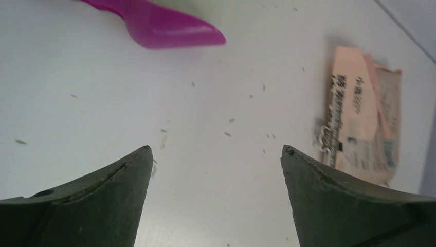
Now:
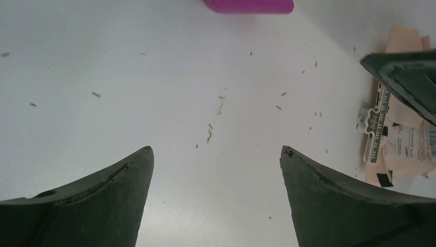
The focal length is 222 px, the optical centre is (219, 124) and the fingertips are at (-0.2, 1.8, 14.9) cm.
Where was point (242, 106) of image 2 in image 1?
[188, 137]
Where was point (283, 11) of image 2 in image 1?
[216, 43]
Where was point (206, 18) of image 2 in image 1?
[139, 54]
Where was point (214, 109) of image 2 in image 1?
[157, 143]
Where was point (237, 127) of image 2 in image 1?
[185, 158]
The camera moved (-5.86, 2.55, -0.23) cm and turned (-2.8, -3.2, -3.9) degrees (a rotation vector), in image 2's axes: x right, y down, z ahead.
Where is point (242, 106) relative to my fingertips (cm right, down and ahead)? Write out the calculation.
Match in image 1: (188, 137)
Lens distortion: small
Corrected for the turn = (188, 137) rotated by (2.8, 3.2, 3.9) degrees = (200, 124)
Disparity in x = 200 - 242 = -42 px
Pixels from centre = 200 - 219 = -19 px
Depth = (focal length * move right - pixels from centre * move ahead) / disparity = (222 * (-5.86) - (-19) * (-0.23)) / (-42) = (-1300.92 - 4.37) / (-42) = -1305.29 / (-42) = 31.1 cm
Right of the camera = (x - centre x) * depth / focal length = (242 - 219) * 31.1 / 222 = 3.2 cm
Down from the camera = (y - centre y) * depth / focal length = (106 - 124) * 31.1 / 222 = -2.5 cm
From the fingertips = (right, down, depth) - fingertips = (3.2, -2.5, 31.1) - (-0.2, 1.8, 14.9) = (3.4, -4.3, 16.2) cm
Between the fingers? no
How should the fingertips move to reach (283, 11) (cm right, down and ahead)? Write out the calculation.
Match in image 1: (216, 43)
Lens distortion: small
Corrected for the turn = (216, 43) rotated by (2.8, 3.2, 3.9) degrees = (234, 31)
Disparity in x = 234 - 283 = -49 px
Pixels from centre = 234 - 219 = 15 px
Depth = (focal length * move right - pixels from centre * move ahead) / disparity = (222 * (-5.86) - 15 * (-0.23)) / (-49) = (-1300.92 - (-3.45)) / (-49) = -1297.47 / (-49) = 26.5 cm
Right of the camera ~ 7.7 cm
Down from the camera ~ -13.7 cm
From the fingertips = (right, down, depth) - fingertips = (7.7, -13.7, 26.5) - (-0.2, 1.8, 14.9) = (7.9, -15.5, 11.6) cm
Between the fingers? no
